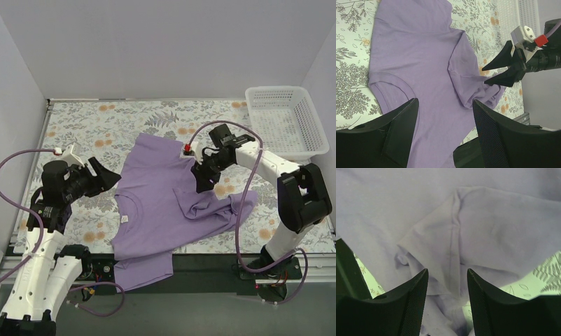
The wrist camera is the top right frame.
To line up with the t-shirt at (417, 59), the gripper must shift left.
From where the picture was taken, the t-shirt at (417, 59) is about 35.7 cm away.
